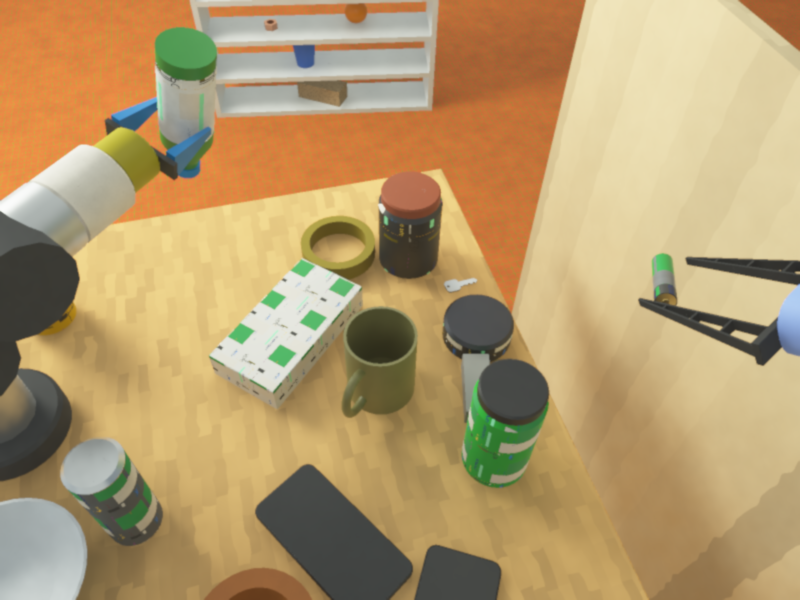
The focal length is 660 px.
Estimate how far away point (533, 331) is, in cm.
130.3
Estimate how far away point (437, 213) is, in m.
0.81
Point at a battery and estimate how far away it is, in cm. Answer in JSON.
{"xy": [664, 279], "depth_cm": 56.0}
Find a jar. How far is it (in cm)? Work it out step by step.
Position in the image: (504, 422)
Edges: (469, 414), (539, 432)
Size in pixels = √((539 - 469)² + (432 - 414)²) = 72 px
Actual size ≈ 6.6 cm
Depth = focal length × actual size / size in pixels = 660 × 6.6 / 72 = 60.5 cm
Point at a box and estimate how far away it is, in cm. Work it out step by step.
Position in the image: (287, 332)
Edges: (239, 387), (333, 273)
Size in pixels = √((333 - 239)² + (387 - 273)²) = 148 px
Actual size ≈ 18.2 cm
Depth = focal length × actual size / size in pixels = 660 × 18.2 / 148 = 81.2 cm
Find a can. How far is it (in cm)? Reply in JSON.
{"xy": [112, 490], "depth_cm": 56.4}
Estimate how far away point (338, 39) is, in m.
2.10
